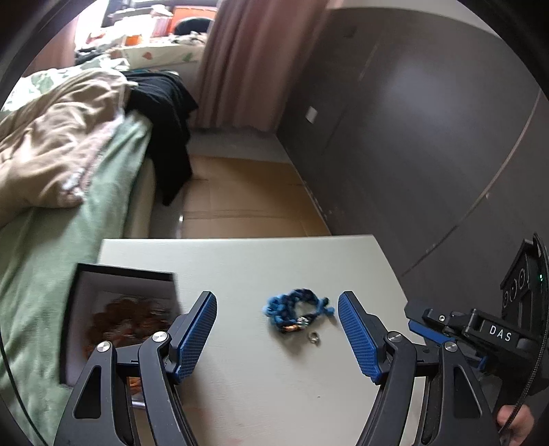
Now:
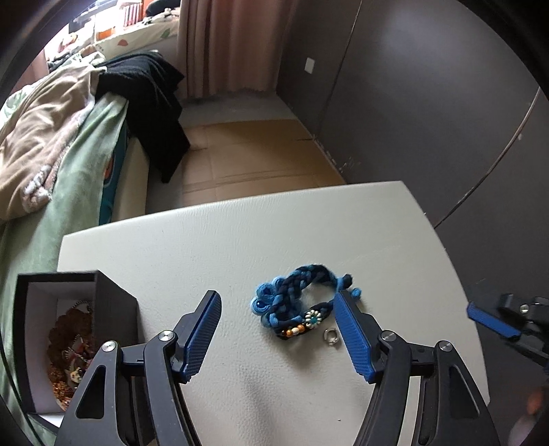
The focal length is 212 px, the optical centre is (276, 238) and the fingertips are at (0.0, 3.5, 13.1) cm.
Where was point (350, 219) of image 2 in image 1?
[331, 262]
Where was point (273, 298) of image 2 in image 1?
[278, 306]
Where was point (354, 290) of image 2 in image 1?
[330, 308]
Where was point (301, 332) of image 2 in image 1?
[295, 330]
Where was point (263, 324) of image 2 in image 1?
[270, 322]
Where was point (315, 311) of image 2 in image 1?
[304, 318]
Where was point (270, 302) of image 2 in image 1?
[276, 309]
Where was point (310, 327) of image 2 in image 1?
[301, 328]
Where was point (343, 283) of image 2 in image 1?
[323, 303]
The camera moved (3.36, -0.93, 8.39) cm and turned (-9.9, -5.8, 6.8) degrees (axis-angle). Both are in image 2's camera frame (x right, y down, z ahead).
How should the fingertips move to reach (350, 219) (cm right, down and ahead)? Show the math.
Match in image 1: (331, 262)
Lens distortion: small
Corrected for the turn = (331, 262) rotated by (9.9, 5.8, -6.8) degrees = (355, 217)
Disparity in x = 355 - 350 = 5 px, too small to triangulate
Depth: about 20.7 cm
Right of the camera: about 7.6 cm
Down from the camera: about -2.0 cm
Offset = (right, down, depth) - fingertips = (7.6, -2.0, 20.7) - (0.0, 3.5, 13.1) = (7.6, -5.5, 7.6) cm
Between the fingers? no
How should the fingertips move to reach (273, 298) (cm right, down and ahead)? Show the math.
Match in image 1: (278, 306)
Lens distortion: small
Corrected for the turn = (278, 306) rotated by (9.9, 5.8, -6.8) degrees = (305, 266)
Disparity in x = 305 - 273 = 32 px
Pixels from centre = 305 - 276 = 29 px
Depth = (focal length * move right - pixels from centre * move ahead) / disparity = (212 * 3.36 - 29 * 8.39) / 32 = (712.32 - 243.31) / 32 = 469.01 / 32 = 14.7 cm
Right of the camera = (x - centre x) * depth / focal length = (273 - 276) * 14.7 / 212 = -0.2 cm
Down from the camera = (y - centre y) * depth / focal length = (298 - 238) * 14.7 / 212 = 4.2 cm
Offset = (right, down, depth) - fingertips = (-0.2, 4.2, 14.7) - (0.0, 3.5, 13.1) = (-0.2, 0.7, 1.6) cm
Between the fingers? maybe
